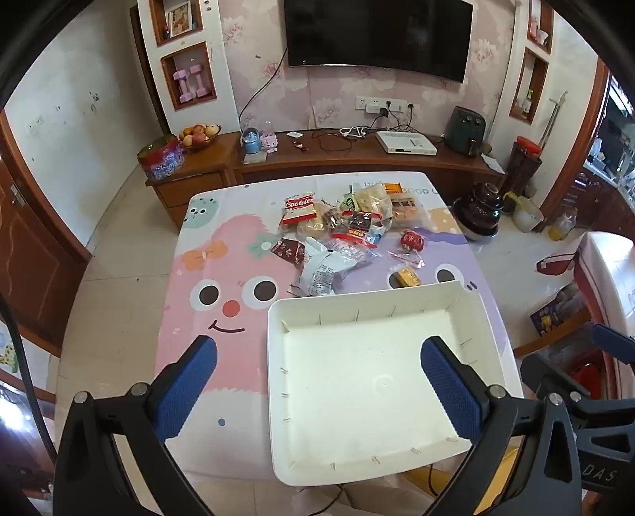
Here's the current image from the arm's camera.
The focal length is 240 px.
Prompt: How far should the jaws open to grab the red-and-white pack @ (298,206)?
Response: 6.1 cm

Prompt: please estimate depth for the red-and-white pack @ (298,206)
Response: 48.8 cm

